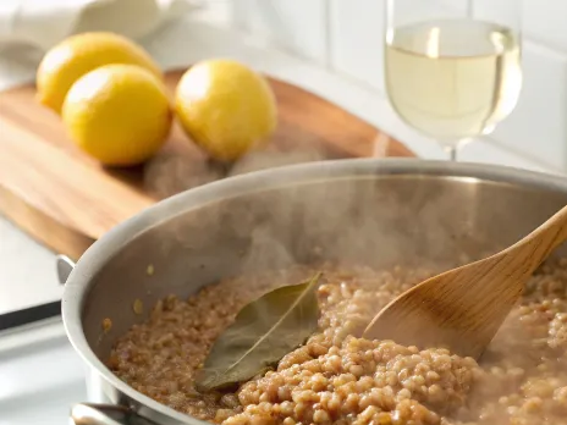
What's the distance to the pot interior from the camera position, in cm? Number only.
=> 91.8
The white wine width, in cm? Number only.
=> 6.8
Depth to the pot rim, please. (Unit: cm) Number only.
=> 88.4
